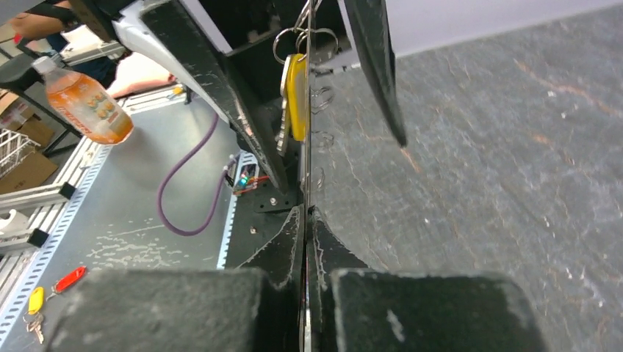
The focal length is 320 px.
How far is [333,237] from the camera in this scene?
0.102 metres

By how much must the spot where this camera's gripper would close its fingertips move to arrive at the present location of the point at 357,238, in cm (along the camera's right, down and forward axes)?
(6.4, 6.4, 26.8)

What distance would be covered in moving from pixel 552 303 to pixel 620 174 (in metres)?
0.190

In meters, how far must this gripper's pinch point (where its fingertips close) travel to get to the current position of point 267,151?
0.053

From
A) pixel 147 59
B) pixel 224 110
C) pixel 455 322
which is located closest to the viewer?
pixel 455 322

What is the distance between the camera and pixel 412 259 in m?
0.381

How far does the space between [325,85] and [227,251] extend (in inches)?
14.83

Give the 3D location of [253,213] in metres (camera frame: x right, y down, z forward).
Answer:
(-0.087, 0.056, 0.486)

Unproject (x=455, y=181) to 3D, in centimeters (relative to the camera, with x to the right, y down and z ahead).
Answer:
(19.7, 0.6, 42.9)

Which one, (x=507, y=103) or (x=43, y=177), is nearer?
(x=507, y=103)

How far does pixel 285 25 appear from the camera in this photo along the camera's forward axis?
0.193 metres

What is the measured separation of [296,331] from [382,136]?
1.570 feet

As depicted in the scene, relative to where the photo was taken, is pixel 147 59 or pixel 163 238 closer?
pixel 163 238

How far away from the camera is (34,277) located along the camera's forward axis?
533 millimetres

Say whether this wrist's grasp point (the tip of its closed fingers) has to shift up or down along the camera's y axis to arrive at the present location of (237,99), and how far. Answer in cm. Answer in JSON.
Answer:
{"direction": "up", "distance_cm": 6.0}

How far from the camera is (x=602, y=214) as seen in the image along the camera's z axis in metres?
0.353

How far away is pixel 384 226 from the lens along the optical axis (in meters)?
0.418

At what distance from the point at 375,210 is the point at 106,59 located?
116.6 cm

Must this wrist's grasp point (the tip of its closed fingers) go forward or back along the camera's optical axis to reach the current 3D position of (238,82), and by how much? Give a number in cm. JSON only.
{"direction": "forward", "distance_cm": 3.9}

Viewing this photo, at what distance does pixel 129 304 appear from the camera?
0.032 m

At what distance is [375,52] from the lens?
0.545 ft

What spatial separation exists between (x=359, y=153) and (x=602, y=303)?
1.074ft

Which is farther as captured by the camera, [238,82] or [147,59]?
[147,59]

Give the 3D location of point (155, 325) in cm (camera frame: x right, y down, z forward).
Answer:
(-1.5, 1.4, 3.1)

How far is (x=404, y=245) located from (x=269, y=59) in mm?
287

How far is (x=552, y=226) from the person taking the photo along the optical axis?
359 millimetres

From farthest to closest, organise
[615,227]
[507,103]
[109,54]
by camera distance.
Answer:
[109,54], [507,103], [615,227]
